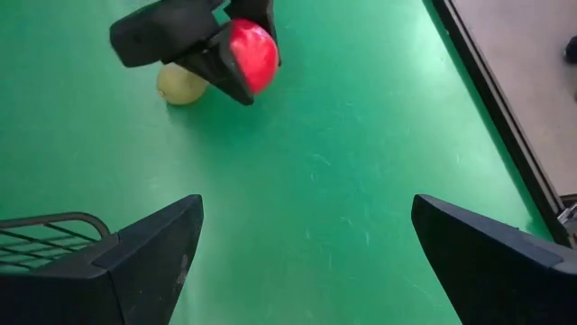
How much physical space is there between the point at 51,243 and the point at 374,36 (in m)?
0.457

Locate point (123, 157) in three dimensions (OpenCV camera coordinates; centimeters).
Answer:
(-17.9, -0.6, 31.6)

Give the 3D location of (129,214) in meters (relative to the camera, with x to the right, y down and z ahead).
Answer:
(-0.166, 0.054, 0.304)

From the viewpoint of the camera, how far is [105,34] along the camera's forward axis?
0.355 meters

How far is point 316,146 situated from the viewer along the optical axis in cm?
35.6

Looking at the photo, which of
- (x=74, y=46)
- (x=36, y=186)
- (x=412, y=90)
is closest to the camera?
(x=36, y=186)

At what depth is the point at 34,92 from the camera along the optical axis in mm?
321

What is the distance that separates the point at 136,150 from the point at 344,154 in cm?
24.0

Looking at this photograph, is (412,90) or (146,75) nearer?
(146,75)

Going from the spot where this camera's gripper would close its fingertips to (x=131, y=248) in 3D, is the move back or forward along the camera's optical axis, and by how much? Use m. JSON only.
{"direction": "back", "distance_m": 0.043}

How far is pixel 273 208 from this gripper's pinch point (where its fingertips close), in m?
0.220

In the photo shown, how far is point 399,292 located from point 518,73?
5.944 feet

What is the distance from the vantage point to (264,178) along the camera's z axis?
1.097ft

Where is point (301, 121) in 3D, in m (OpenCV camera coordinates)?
(0.016, -0.051, 0.363)

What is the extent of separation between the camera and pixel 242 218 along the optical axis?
31.7cm

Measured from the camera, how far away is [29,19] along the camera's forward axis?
34.5 centimetres

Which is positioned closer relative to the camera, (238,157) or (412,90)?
(238,157)

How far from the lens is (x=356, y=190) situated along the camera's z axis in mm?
348

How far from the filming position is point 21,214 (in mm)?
289

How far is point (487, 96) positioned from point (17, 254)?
1.913ft

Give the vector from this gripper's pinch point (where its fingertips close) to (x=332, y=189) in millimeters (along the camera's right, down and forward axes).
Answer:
(41, 12, 234)

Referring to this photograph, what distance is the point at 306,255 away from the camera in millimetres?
316

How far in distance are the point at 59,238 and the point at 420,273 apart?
0.377 metres

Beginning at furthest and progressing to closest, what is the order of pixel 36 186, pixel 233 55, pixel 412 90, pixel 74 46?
pixel 412 90 > pixel 74 46 > pixel 36 186 > pixel 233 55

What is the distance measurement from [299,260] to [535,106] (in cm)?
182.4

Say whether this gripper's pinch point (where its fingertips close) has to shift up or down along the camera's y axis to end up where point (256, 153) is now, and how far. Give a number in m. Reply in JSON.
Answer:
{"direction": "up", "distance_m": 0.030}

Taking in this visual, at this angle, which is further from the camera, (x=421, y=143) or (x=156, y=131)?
(x=421, y=143)
